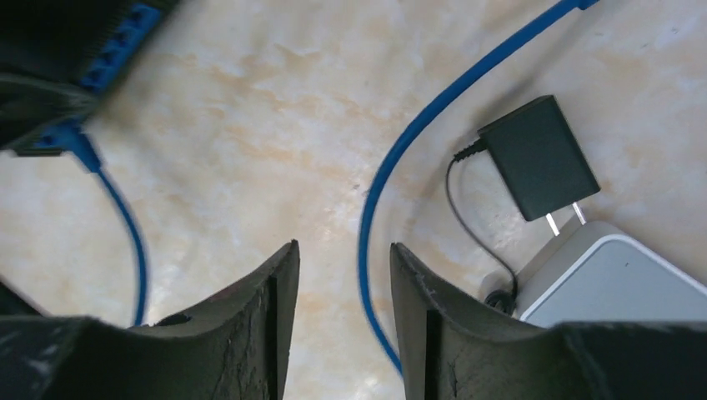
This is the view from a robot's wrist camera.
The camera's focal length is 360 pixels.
Input: Along the line the hand is pointing, how far ahead of the fingertips does the power adapter at x=537, y=162 lie?
Output: 0.037 m
Input: In which direction and by how much should the end effector translate sideways to align with the power adapter at x=537, y=162?
Output: right by 0.087 m
